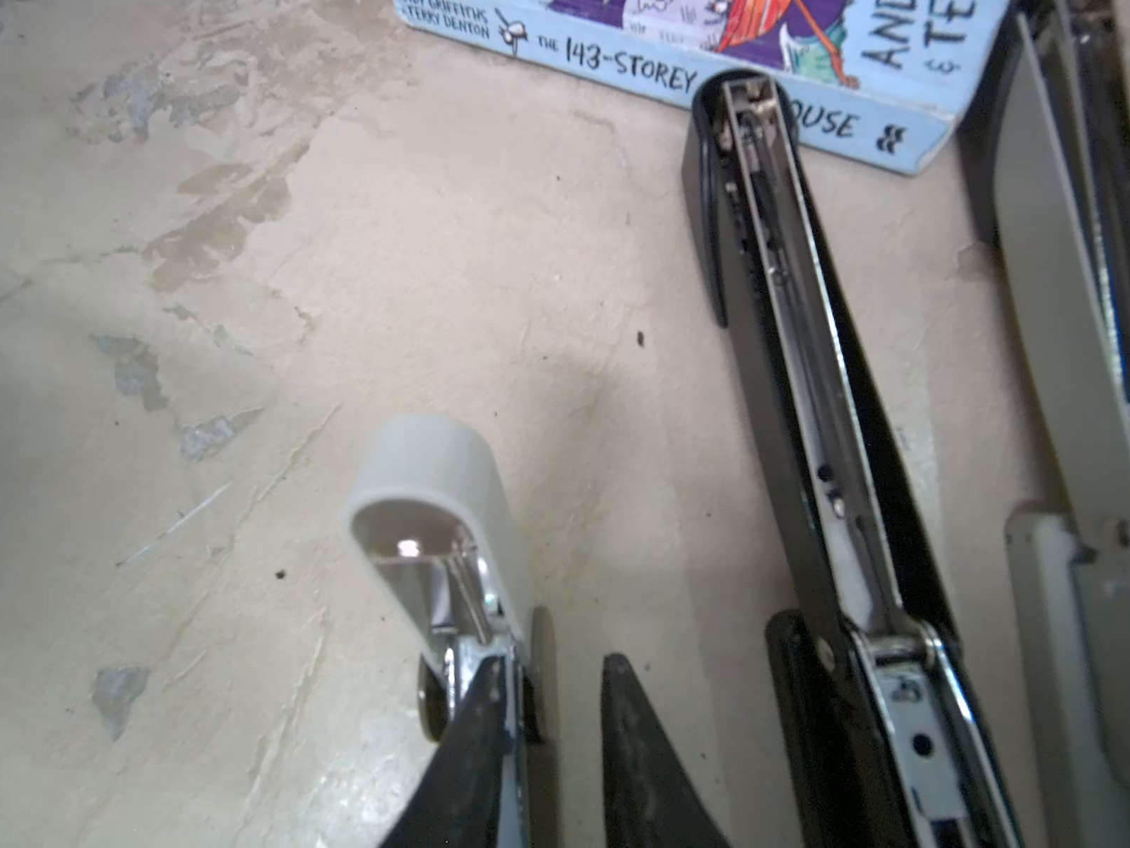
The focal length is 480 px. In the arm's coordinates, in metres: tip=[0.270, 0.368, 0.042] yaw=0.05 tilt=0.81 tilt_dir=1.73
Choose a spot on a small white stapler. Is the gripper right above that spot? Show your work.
Small white stapler: pixel (433, 506)
Going straight down, the gripper lands at: (559, 674)
Error right in the image ≈ -0.012 m
Error up in the image ≈ 0.029 m
Image right, in the arm's axes = (cos(yaw), sin(yaw)) = (cos(0.05), sin(0.05)) = (0.999, 0.050)
Image up, in the arm's axes = (-sin(yaw), cos(yaw)) = (-0.050, 0.999)
Move = error right · image right + error up · image up = -0.012 · (0.999, 0.050) + 0.029 · (-0.050, 0.999) = (-0.013, 0.028) m
New position = tip + move = (0.270, 0.368) + (-0.013, 0.028) = (0.257, 0.396) m
Distance to move = √((-0.013)² + 0.028²) = 0.031 m
Lined up (within 0.02 m)? 0.031 ≥ 0.02, so no
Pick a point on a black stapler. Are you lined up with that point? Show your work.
Black stapler: pixel (801, 352)
Going straight down, the gripper lands at: (559, 674)
Error right in the image ≈ 0.059 m
Error up in the image ≈ 0.066 m
Image right, in the arm's axes = (cos(yaw), sin(yaw)) = (cos(0.05), sin(0.05)) = (0.999, 0.050)
Image up, in the arm's axes = (-sin(yaw), cos(yaw)) = (-0.050, 0.999)
Move = error right · image right + error up · image up = 0.059 · (0.999, 0.050) + 0.066 · (-0.050, 0.999) = (0.056, 0.069) m
New position = tip + move = (0.270, 0.368) + (0.056, 0.069) = (0.326, 0.437) m
Distance to move = √(0.056² + 0.069²) = 0.089 m
Lined up (within 0.02 m)? 0.089 ≥ 0.02, so no
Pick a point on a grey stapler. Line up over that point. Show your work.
Grey stapler: pixel (1073, 352)
Going straight down, the gripper lands at: (559, 674)
Error right in the image ≈ 0.121 m
Error up in the image ≈ 0.066 m
Image right, in the arm's axes = (cos(yaw), sin(yaw)) = (cos(0.05), sin(0.05)) = (0.999, 0.050)
Image up, in the arm's axes = (-sin(yaw), cos(yaw)) = (-0.050, 0.999)
Move = error right · image right + error up · image up = 0.121 · (0.999, 0.050) + 0.066 · (-0.050, 0.999) = (0.118, 0.072) m
New position = tip + move = (0.270, 0.368) + (0.118, 0.072) = (0.388, 0.440) m
Distance to move = √(0.118² + 0.072²) = 0.138 m
Lined up before the move (within 0.02 m)? 0.138 ≥ 0.02, so no
